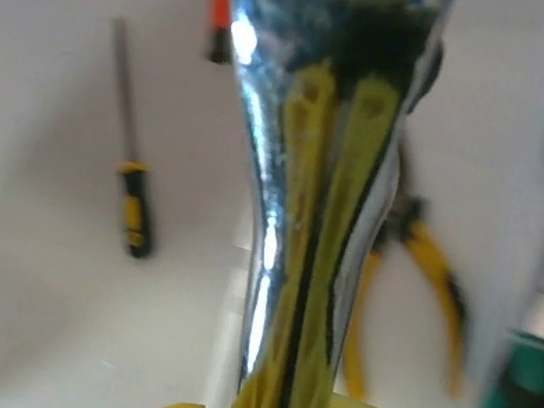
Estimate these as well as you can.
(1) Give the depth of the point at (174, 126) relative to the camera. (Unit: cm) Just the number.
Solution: 34.8
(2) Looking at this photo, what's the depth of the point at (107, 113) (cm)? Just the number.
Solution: 37.0
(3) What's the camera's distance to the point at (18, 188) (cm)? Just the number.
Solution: 38.8
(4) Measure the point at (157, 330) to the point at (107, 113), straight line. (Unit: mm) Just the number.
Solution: 152
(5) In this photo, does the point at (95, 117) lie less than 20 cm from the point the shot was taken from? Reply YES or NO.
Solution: NO
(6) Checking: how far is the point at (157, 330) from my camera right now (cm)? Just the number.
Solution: 32.4
